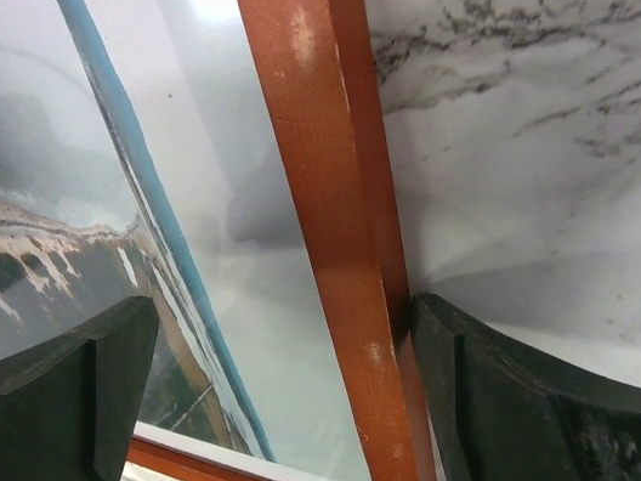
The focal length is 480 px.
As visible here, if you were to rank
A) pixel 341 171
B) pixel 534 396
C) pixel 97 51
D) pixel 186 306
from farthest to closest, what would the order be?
pixel 186 306, pixel 97 51, pixel 341 171, pixel 534 396

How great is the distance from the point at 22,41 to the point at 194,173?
2.84 inches

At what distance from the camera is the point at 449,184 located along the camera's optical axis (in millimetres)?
126

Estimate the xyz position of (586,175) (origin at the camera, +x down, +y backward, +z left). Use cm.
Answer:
(-1.5, -11.1, -6.1)

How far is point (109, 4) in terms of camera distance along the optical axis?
132 millimetres

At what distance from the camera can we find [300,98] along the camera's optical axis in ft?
0.358

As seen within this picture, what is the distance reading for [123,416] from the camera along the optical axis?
11.7cm

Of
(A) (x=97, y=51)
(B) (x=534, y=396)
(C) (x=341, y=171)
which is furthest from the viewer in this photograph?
(A) (x=97, y=51)

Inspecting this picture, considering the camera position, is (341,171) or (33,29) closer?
(341,171)

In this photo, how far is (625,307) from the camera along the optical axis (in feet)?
0.415

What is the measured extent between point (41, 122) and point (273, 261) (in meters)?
0.101

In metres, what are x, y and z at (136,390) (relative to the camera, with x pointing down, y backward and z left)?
(0.041, -0.127, 0.050)

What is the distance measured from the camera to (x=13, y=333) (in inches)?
11.36

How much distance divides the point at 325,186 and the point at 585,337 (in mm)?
86

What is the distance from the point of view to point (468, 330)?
10.7 centimetres

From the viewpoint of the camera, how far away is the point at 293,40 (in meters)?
0.102

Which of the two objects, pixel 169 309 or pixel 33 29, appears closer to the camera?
pixel 33 29

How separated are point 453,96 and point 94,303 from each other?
0.195 m

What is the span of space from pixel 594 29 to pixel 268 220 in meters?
0.100

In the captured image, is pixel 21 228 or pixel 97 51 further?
pixel 21 228

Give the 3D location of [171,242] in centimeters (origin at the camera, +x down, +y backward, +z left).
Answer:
(0.1, -18.1, 5.7)

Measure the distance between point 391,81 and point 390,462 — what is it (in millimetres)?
132

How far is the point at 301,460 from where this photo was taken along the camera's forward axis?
24.3cm
